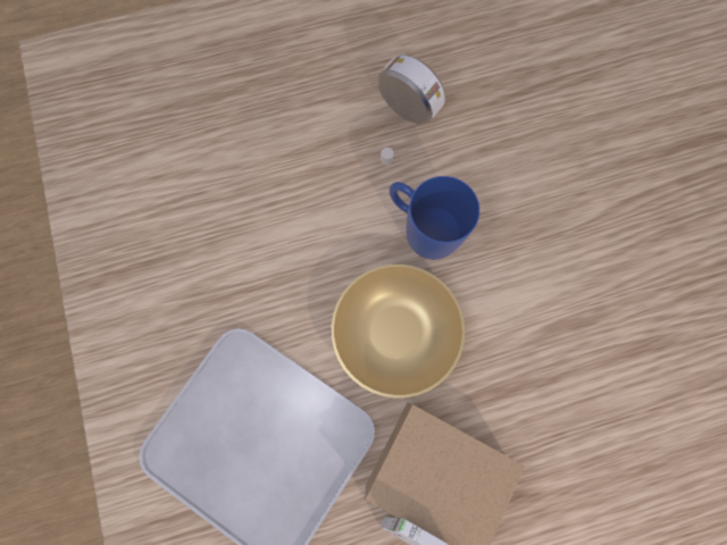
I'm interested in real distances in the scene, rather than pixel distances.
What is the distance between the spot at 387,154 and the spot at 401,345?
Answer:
23.9cm
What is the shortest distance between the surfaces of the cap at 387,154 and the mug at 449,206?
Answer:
5.4cm
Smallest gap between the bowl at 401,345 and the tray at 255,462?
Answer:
3.2cm
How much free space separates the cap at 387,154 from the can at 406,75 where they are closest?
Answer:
5.0cm
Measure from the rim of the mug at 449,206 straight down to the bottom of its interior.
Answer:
8.9cm
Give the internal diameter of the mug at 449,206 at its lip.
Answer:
7.4cm
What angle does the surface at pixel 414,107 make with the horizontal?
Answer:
90°
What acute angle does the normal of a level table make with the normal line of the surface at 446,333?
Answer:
47°
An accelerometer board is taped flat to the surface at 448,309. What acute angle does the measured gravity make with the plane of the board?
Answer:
35°
